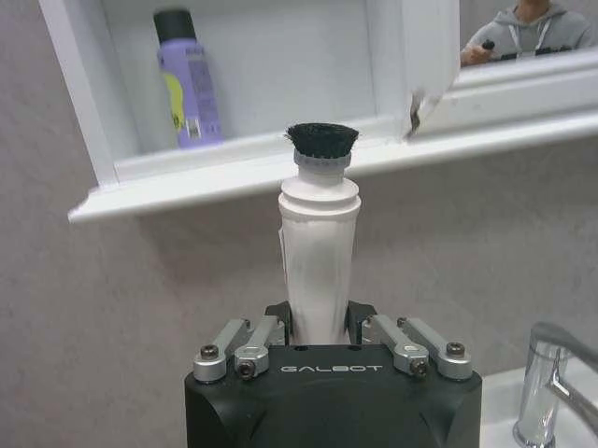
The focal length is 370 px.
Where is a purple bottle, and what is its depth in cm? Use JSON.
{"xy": [181, 58], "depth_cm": 33.3}
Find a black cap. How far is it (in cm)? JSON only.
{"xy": [173, 22], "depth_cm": 32.9}
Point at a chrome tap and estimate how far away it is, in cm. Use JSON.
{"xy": [553, 344], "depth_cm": 44.0}
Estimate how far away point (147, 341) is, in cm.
48.5
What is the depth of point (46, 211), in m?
0.422
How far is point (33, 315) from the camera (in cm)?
45.8
